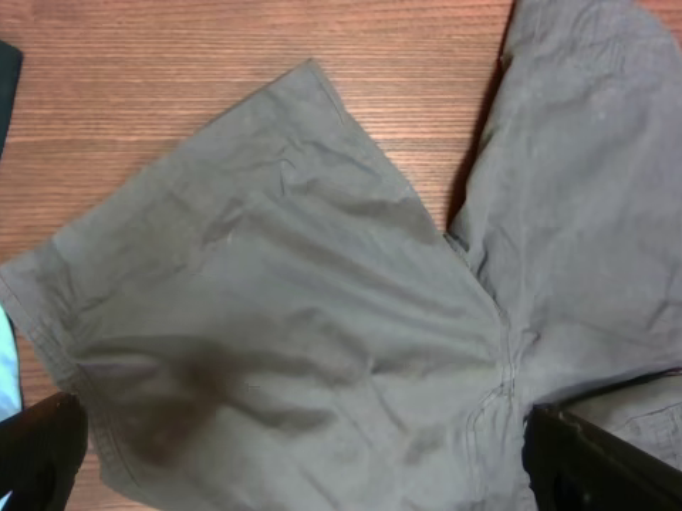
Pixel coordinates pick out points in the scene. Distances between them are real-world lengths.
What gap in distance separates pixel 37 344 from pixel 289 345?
0.173 metres

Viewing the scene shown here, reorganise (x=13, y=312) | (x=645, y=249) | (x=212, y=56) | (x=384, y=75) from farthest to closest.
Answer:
1. (x=645, y=249)
2. (x=384, y=75)
3. (x=212, y=56)
4. (x=13, y=312)

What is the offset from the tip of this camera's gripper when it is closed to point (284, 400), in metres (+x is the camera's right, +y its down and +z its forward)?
(-0.033, 0.072, 0.238)

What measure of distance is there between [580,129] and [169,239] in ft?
1.087

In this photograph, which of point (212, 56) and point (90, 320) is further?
point (212, 56)

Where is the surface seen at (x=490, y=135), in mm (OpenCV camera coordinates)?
(115, -92, 363)

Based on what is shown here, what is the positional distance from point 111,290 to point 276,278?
11.6 cm

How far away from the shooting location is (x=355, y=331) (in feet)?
1.139

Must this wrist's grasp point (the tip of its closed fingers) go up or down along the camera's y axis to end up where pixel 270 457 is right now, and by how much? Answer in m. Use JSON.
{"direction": "down", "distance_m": 0.111}

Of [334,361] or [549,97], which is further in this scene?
[549,97]

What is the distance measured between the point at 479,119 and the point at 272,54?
0.169m

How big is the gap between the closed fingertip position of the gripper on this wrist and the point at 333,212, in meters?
0.255

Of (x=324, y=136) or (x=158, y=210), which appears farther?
(x=324, y=136)

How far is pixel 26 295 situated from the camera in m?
0.298

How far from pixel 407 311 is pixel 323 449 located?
4.67 inches

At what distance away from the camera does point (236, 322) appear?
0.332 metres

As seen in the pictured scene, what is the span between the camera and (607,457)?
7.3 centimetres

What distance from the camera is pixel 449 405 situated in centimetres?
36.1

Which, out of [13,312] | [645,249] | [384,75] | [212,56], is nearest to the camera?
[13,312]

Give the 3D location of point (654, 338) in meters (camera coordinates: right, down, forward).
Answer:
(0.255, 0.068, 0.392)

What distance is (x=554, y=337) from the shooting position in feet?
1.237

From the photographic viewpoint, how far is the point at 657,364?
1.276 ft

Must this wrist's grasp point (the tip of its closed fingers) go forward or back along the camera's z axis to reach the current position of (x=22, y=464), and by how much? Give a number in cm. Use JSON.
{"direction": "back", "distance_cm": 2.4}

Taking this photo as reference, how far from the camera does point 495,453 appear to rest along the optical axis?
0.372 metres

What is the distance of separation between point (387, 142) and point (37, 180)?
254mm

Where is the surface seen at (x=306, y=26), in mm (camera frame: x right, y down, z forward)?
(-26, -172, 343)

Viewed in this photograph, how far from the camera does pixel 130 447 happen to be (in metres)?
0.314
